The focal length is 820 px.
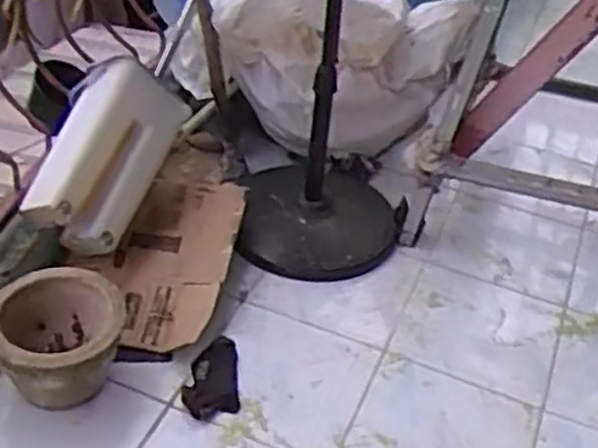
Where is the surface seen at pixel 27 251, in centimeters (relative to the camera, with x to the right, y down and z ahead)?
(-54.6, 5.5, 162.4)

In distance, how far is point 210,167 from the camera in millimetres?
2030

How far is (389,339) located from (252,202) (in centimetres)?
42.9

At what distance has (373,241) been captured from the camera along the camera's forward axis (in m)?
1.835

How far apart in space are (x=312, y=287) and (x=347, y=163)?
1.331ft

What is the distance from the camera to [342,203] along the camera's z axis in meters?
1.894

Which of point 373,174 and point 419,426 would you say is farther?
point 373,174

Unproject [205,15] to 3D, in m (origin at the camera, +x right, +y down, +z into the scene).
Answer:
(-0.207, -0.460, 1.794)

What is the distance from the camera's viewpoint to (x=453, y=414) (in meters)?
1.470

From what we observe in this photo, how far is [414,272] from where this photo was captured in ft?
5.881

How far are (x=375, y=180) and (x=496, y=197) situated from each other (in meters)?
0.288

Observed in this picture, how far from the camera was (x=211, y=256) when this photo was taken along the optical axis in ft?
5.485

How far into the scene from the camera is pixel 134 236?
5.617 ft

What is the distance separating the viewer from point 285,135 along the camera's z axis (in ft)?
6.501

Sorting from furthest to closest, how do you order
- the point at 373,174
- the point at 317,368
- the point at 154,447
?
the point at 373,174 > the point at 317,368 > the point at 154,447

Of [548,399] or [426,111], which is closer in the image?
[548,399]

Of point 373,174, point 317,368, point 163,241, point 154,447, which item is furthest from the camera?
point 373,174

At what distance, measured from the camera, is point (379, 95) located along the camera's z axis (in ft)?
6.355

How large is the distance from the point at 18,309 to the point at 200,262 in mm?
373

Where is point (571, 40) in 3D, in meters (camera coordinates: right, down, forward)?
(0.507, -0.341, 1.543)

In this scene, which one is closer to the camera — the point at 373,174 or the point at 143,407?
the point at 143,407

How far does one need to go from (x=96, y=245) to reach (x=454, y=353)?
28.92 inches

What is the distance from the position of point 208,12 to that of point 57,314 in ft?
2.450
